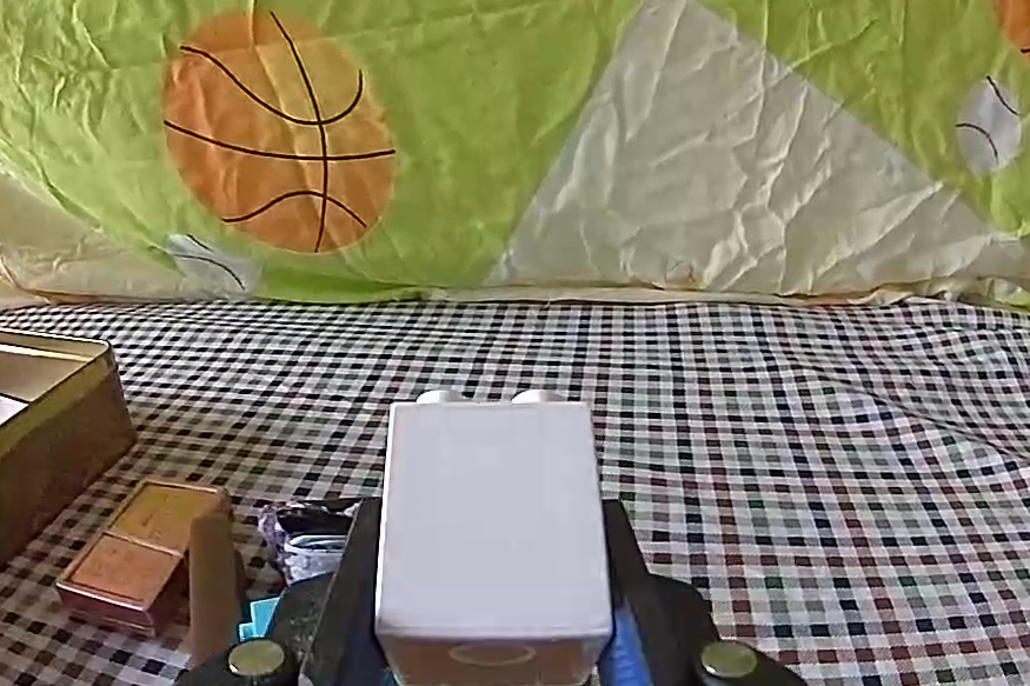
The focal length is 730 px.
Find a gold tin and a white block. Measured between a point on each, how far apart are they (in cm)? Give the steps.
Gold tin: at (31, 454), depth ~ 26.2 cm
White block: at (492, 525), depth ~ 9.7 cm
Gap in the image plane ~ 19.6 cm
Depth gap = 26.2 - 9.7 = 16.5 cm
Straight-line distance = sqrt(gap in the image plane**2 + depth gap**2) = sqrt(19.6**2 + 16.5**2) = 25.6 cm
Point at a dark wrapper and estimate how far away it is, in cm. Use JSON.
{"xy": [307, 531], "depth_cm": 22.5}
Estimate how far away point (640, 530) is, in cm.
26.7
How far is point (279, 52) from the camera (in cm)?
41.0
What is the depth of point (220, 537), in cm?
23.1
